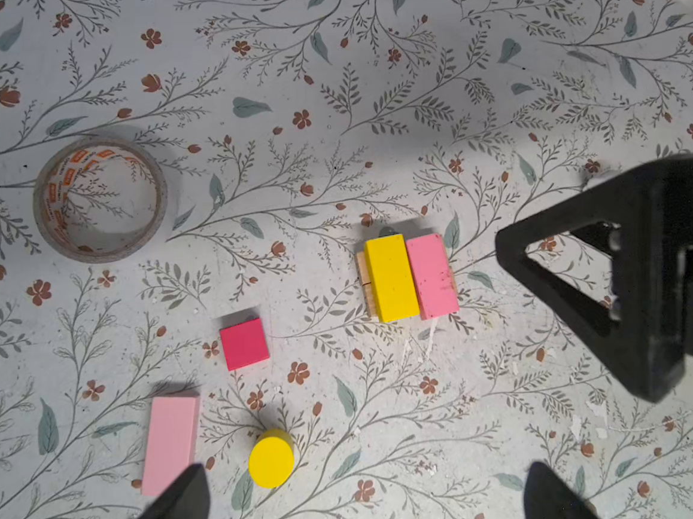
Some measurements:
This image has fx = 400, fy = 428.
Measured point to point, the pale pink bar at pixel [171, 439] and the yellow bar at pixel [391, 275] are 0.189 meters apart.
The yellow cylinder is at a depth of 0.273 meters.
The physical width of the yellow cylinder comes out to 0.030 meters.
